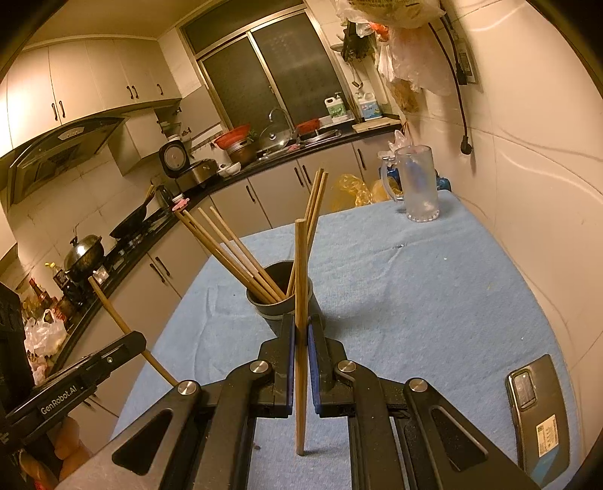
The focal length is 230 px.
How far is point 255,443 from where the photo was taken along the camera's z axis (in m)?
0.21

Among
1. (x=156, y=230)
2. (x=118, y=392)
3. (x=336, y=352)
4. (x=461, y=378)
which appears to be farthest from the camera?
(x=156, y=230)

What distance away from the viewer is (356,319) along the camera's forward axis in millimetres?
312

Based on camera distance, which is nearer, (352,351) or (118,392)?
(352,351)

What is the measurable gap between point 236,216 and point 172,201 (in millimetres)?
580

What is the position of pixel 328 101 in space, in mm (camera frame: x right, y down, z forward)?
(255, -1290, 1549)

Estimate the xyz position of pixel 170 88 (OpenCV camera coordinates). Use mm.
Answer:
(-1128, -1536, 1397)

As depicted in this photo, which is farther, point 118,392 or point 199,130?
point 199,130

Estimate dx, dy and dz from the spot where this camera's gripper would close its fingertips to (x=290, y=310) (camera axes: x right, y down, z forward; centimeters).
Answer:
(-0.8, 2.1, 13.2)

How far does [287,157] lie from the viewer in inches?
53.85

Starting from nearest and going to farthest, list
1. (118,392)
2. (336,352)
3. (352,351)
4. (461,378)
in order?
1. (336,352)
2. (461,378)
3. (352,351)
4. (118,392)

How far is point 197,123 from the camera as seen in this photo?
5.616 feet

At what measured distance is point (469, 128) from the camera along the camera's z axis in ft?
1.38

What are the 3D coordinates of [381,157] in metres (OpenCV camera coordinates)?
(0.457, -0.558, 1.109)

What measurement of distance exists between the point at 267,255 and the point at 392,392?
49.4 centimetres

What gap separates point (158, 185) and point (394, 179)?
1859 mm

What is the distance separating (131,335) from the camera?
142 millimetres

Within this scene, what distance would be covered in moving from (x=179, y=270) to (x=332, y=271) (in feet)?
3.61

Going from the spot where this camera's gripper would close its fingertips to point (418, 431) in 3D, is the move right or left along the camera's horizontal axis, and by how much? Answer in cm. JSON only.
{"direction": "right", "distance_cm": 3.4}

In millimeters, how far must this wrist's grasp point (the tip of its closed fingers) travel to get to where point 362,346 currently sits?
181

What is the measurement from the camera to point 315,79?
1487 millimetres

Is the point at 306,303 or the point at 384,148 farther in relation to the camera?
the point at 384,148

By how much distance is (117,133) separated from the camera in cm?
111.7

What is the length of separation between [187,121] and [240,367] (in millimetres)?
2328

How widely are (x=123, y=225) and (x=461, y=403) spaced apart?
1.58 m

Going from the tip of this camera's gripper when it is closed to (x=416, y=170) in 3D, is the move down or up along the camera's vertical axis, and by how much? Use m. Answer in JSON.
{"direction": "up", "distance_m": 0.207}

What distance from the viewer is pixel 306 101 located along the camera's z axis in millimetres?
1617
